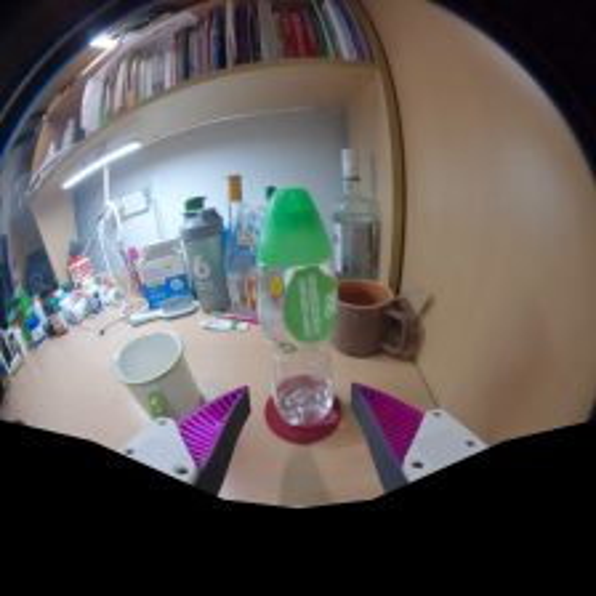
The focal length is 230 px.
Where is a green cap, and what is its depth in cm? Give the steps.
Position in the image: (294, 235)
Edges: (264, 228), (323, 228)
Apparent size = 323 - 264 = 59 px
Actual size: about 4.0 cm
Depth = focal length * actual size / apparent size = 230 * 4.0 / 59 = 15.6 cm
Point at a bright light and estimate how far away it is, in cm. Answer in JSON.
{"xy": [134, 145], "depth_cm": 31.3}
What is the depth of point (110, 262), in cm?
65.6
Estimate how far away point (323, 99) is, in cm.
36.9
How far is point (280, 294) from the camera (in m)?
0.16
